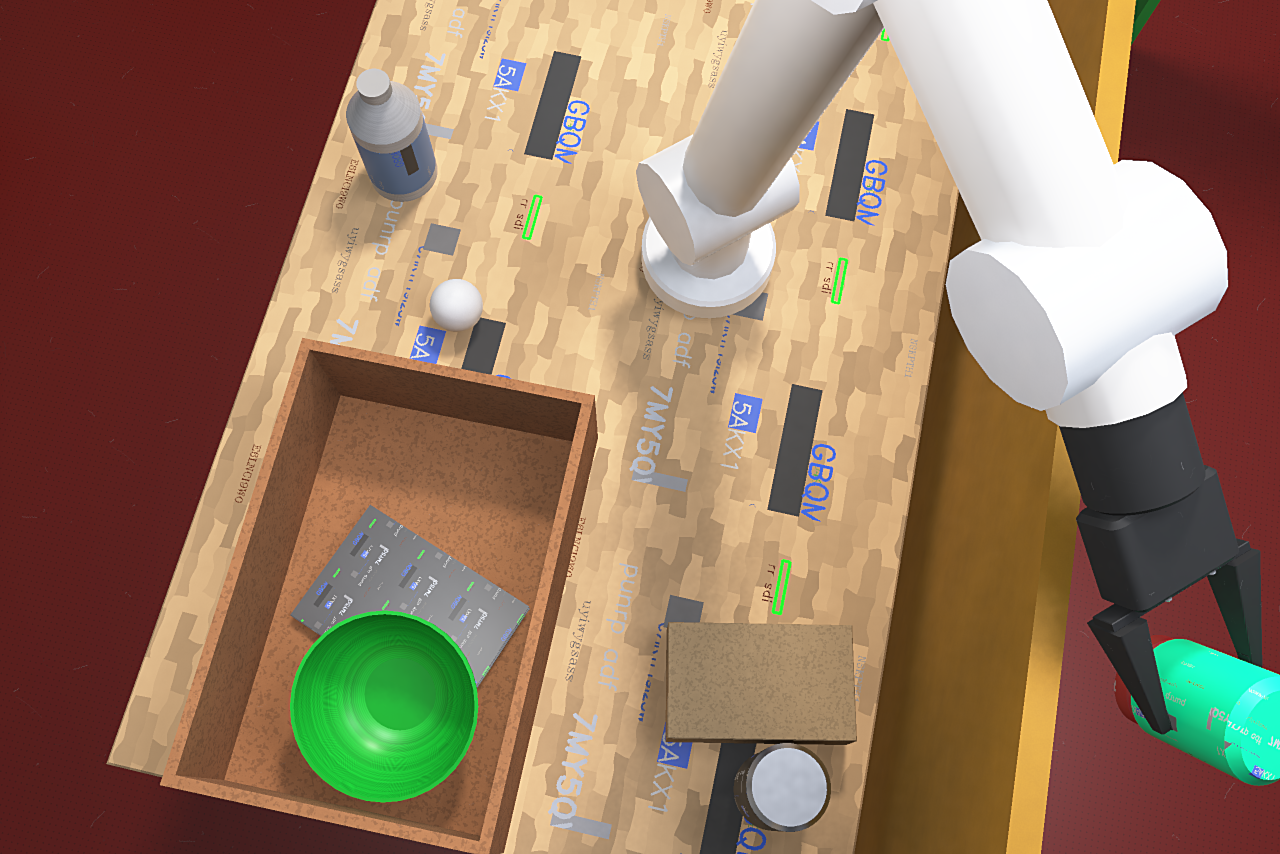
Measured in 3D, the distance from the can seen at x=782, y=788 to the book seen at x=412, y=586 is 37.6 centimeters.
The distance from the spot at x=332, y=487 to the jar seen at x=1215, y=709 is 75.9 centimeters.
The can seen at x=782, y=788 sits 91.6 centimeters from the camera.
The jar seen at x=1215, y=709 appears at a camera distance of 68.9 centimeters.
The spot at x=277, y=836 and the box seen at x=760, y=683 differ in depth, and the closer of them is the box seen at x=760, y=683.
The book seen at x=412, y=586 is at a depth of 107.1 centimeters.
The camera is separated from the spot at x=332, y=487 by 111.0 centimeters.
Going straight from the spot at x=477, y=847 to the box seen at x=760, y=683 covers 26.9 centimeters.
